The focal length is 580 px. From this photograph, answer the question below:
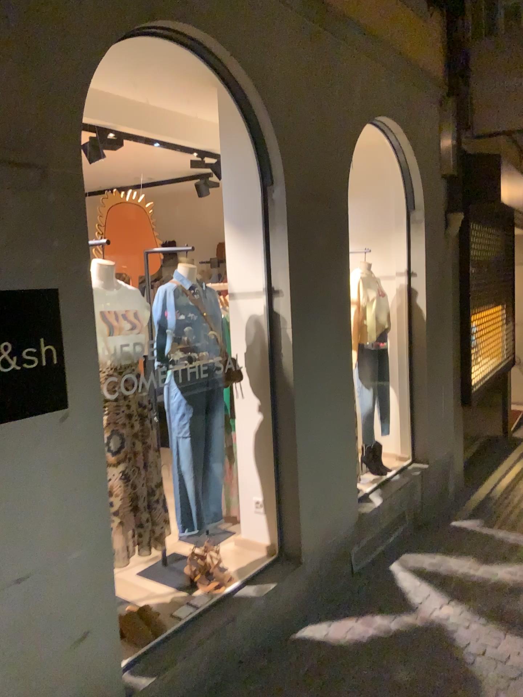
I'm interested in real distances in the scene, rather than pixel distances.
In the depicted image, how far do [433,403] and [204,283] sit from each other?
2576mm

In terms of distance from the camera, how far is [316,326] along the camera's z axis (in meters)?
3.18

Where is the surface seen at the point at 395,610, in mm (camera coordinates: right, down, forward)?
(743, 1485, 3203)

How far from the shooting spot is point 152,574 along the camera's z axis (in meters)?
2.96

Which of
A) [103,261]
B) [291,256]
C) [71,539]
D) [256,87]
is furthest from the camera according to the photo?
[291,256]

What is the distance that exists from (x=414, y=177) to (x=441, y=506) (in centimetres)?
269

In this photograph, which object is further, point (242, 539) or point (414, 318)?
point (414, 318)

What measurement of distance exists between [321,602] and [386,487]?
1.07 meters

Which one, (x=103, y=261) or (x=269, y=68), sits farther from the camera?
(x=269, y=68)

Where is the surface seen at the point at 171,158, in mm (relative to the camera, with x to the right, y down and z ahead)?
(-591, -1220, 3869)

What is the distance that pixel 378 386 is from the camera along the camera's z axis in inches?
189

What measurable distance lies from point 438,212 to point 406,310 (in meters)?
0.86

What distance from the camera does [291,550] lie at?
10.5 feet

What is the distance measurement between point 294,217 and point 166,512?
1.63 m

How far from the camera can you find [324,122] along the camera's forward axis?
3242 mm

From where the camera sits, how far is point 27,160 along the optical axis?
1812 millimetres

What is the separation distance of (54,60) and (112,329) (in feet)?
3.27

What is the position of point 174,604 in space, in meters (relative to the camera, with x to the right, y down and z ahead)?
(-0.41, 1.24, 2.73)

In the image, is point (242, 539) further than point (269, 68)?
Yes

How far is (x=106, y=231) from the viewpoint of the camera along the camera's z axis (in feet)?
8.75

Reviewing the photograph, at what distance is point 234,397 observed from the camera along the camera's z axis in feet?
10.6

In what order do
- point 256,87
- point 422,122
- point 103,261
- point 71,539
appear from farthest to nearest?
1. point 422,122
2. point 256,87
3. point 103,261
4. point 71,539

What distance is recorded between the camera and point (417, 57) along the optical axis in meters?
4.40
